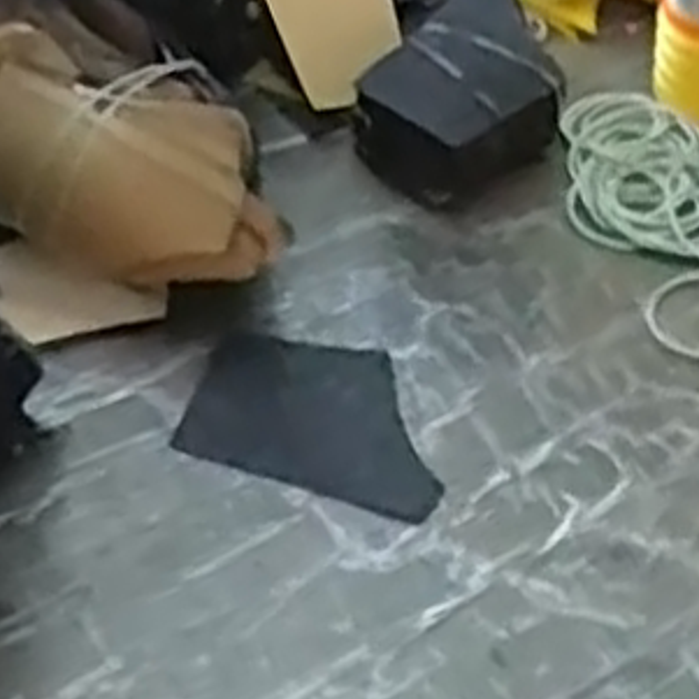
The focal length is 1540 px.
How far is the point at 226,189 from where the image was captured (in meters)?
0.510

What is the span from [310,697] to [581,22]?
1.075 feet

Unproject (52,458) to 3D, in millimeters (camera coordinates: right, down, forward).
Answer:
(-97, 35, 518)

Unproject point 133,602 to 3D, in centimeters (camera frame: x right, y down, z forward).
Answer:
(-6.5, 7.5, 48.0)

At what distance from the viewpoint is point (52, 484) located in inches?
20.10

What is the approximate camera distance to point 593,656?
455 mm

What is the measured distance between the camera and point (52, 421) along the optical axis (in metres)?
0.530

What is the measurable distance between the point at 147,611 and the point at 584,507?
138 millimetres

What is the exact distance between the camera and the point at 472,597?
471 mm

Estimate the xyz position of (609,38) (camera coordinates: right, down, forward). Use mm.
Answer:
(112, -134, 652)

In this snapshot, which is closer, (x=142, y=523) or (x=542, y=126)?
(x=142, y=523)

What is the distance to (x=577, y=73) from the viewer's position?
629 mm

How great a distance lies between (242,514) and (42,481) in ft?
0.218

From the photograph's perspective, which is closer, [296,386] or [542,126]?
[296,386]

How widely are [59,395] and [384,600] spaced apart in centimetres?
13.9

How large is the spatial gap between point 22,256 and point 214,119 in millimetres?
117

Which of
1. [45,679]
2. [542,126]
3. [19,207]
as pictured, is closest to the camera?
[45,679]

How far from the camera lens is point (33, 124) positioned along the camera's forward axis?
506 mm

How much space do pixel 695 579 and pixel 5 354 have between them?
0.729ft

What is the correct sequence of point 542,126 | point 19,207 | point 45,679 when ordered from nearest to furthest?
point 45,679 < point 19,207 < point 542,126

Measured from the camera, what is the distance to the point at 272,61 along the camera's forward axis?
66.0cm

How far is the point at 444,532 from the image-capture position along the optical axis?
0.487m
